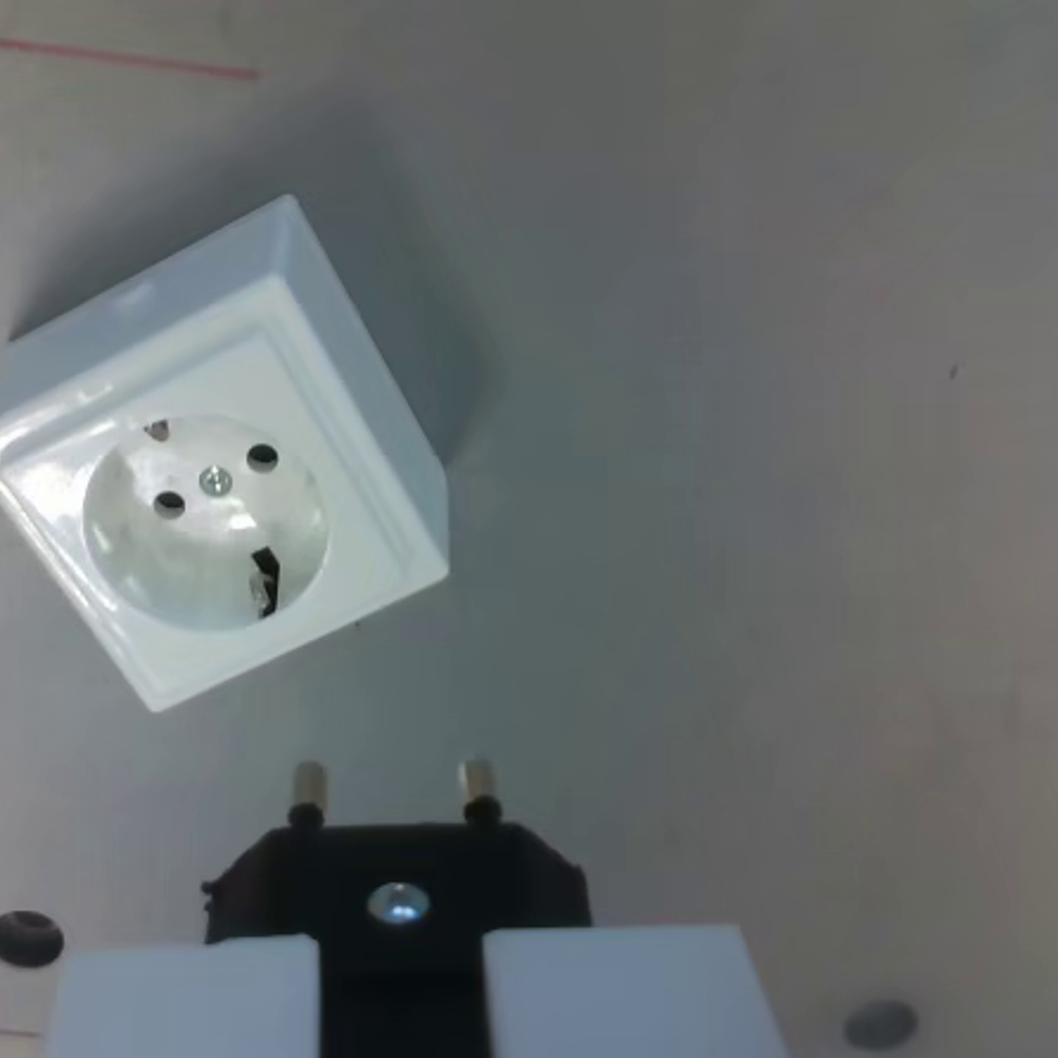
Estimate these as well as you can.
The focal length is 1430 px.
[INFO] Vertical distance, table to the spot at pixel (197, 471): 3.5 cm
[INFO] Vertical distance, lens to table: 26.4 cm
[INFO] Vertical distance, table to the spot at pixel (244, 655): 5.0 cm
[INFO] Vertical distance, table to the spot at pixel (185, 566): 3.8 cm
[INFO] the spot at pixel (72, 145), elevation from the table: 0.0 cm
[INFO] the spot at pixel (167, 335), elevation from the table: 4.9 cm
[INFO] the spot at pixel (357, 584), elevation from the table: 5.1 cm
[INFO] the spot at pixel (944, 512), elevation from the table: 0.0 cm
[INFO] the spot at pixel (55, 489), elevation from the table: 5.1 cm
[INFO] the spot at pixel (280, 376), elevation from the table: 5.1 cm
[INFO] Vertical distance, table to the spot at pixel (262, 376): 5.1 cm
